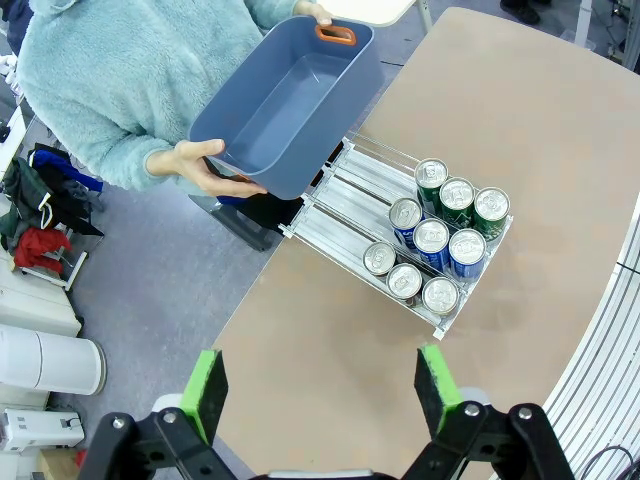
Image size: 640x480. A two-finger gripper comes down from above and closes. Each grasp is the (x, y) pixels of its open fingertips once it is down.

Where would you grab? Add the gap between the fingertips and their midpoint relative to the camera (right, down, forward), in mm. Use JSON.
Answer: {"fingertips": [[380, 289], [408, 258]], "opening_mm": 63, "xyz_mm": [112, 47, 544]}

